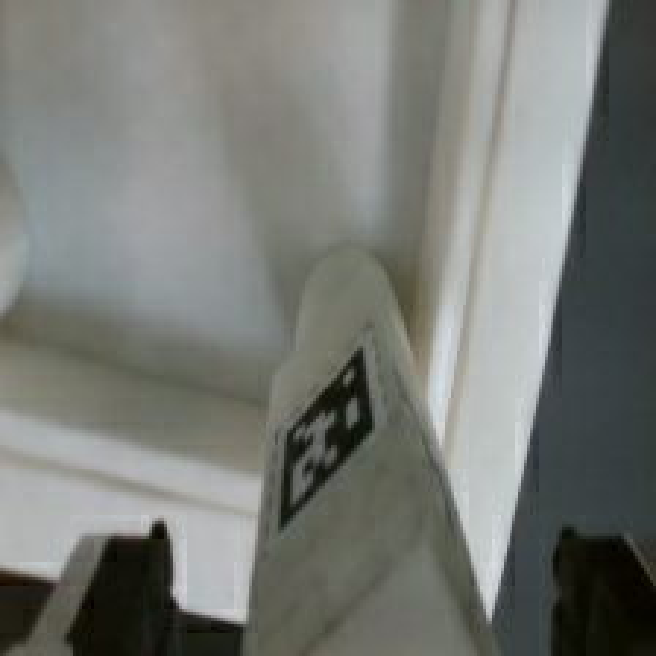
<question>i need the depth for the panel at (177,206)
A rough figure will do.</question>
<answer>Around 139 millimeters.</answer>
<question>Please tell me the depth of the spot at pixel (109,511) as seen from the camera. A rough figure will do.</question>
<answer>Around 130 millimeters.</answer>
<question>What's the depth to the spot at pixel (101,528)? A rough figure will do.</question>
<answer>Around 131 millimeters.</answer>
